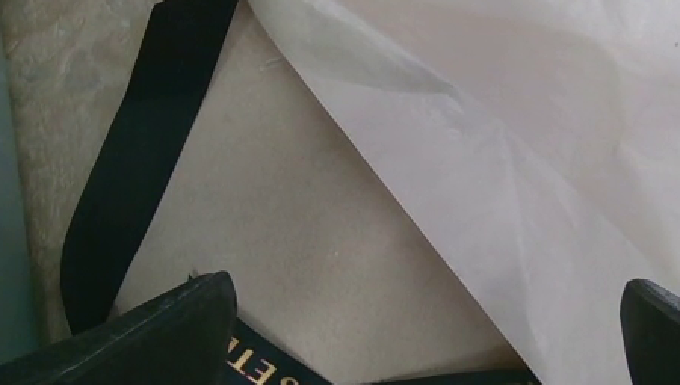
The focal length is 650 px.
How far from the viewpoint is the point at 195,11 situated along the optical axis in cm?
23.2

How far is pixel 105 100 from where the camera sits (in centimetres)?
25.3

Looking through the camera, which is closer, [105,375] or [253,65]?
[105,375]

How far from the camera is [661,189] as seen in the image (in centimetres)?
23.3

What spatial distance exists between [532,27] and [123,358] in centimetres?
20.0

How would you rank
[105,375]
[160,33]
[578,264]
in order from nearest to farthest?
[105,375] → [578,264] → [160,33]

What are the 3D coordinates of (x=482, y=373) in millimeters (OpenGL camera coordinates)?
(55, -70, -248)

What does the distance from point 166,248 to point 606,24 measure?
19.1 centimetres

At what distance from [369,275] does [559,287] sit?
0.249ft

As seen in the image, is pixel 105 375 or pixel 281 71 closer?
pixel 105 375

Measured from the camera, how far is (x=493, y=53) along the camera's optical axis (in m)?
0.247

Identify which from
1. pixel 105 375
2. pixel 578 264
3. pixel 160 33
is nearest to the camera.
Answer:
pixel 105 375

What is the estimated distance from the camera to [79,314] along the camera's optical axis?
248mm

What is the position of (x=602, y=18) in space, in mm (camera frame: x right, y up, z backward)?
(106, 70, -249)

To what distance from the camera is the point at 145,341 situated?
0.113 metres

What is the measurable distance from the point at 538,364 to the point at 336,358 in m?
0.083

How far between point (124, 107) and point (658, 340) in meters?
0.200

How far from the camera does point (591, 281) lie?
0.687 feet

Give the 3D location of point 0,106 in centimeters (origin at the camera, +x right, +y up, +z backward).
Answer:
(-10.8, 2.8, -23.3)

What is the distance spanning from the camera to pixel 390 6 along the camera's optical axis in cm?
24.1

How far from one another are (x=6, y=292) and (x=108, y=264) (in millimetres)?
35

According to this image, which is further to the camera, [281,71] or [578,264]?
[281,71]

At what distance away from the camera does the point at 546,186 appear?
0.212 m
